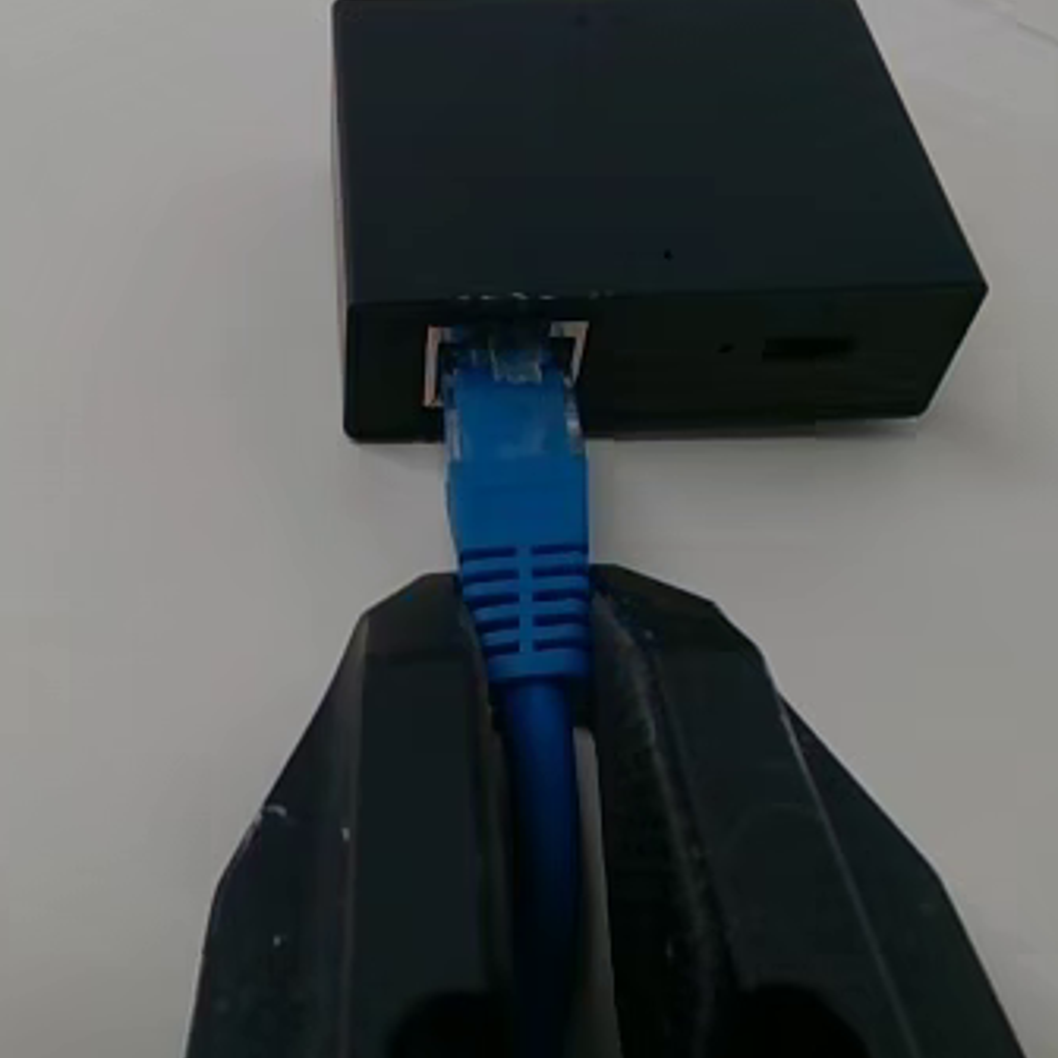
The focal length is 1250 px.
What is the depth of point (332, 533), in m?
0.120
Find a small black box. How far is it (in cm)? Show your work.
Pixel: (688, 177)
Edges: (341, 219), (946, 201)
Apparent size = √((946 - 341)² + (219 - 201)²) = 605 px
True size ≈ 5.8 cm
Depth = focal length · true size / apparent size = 1250 · 5.8 / 605 = 12.0 cm
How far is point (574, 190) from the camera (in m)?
0.117
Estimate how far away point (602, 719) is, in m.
0.082
